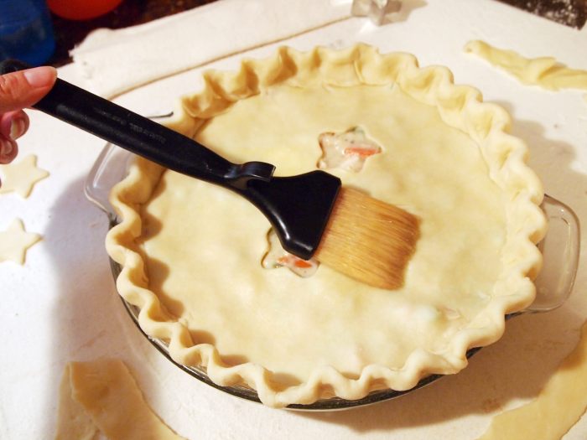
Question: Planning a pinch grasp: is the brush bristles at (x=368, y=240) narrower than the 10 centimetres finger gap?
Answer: Yes

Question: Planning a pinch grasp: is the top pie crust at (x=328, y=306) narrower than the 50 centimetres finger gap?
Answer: Yes

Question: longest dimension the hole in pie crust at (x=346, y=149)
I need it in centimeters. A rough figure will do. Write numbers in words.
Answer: Four centimetres

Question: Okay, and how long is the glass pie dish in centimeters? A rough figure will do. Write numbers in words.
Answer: Twenty-six centimetres

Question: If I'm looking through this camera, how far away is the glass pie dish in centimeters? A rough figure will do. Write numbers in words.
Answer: Forty-six centimetres

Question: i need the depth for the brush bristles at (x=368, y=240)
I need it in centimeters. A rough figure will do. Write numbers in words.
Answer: Forty-five centimetres

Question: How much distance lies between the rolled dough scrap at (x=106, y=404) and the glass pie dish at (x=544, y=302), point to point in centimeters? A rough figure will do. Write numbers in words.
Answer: Twenty-five centimetres

